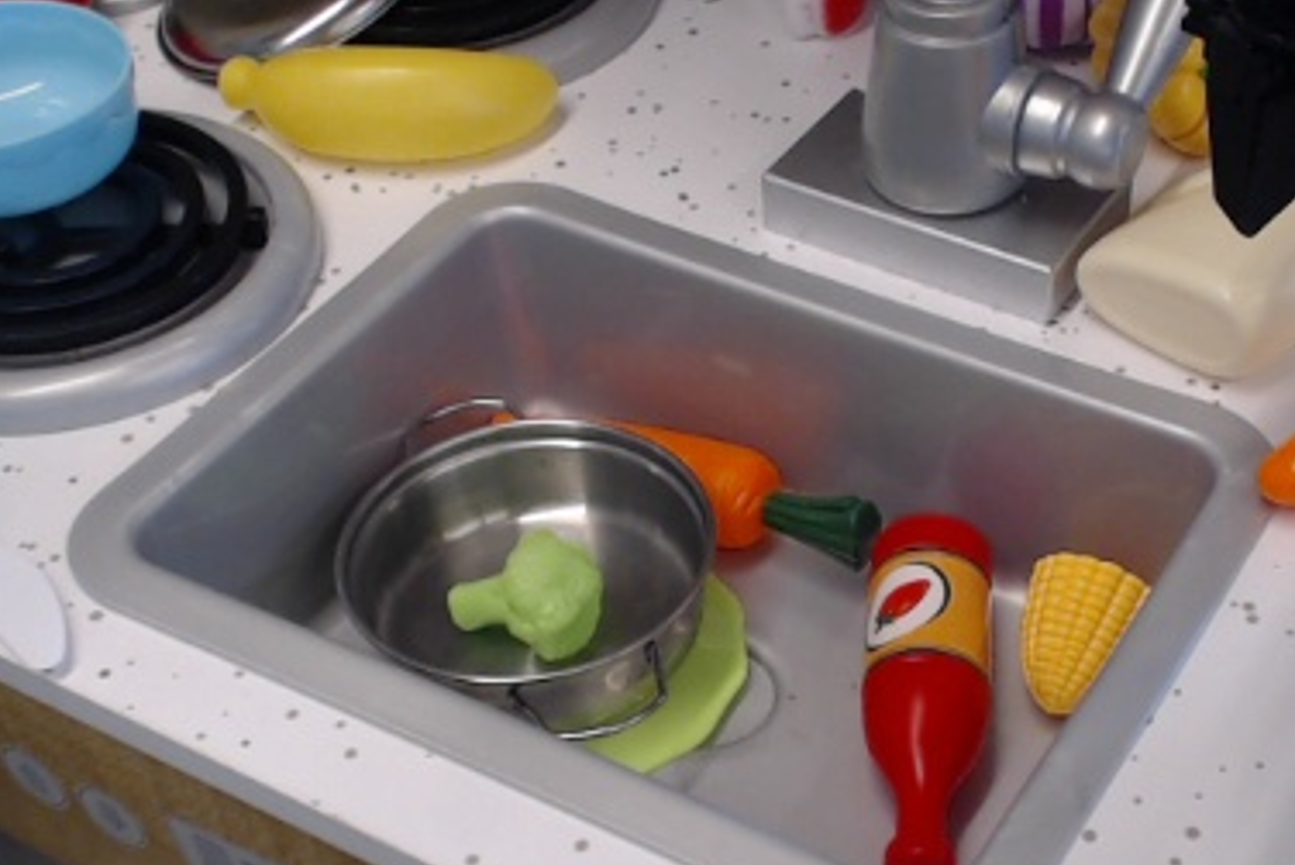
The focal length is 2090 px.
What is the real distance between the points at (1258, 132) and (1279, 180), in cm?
2.6
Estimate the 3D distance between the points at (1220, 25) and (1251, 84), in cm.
1.4
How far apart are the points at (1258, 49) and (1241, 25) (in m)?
0.006
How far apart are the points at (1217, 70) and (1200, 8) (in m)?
0.016
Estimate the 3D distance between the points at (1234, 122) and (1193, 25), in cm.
2.4
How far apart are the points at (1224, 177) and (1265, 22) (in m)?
0.039
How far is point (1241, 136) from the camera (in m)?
0.460
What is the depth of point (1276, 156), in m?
0.477
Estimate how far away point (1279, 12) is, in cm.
44.8
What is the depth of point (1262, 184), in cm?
47.8
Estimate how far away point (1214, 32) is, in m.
0.448
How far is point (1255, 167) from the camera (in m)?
0.470
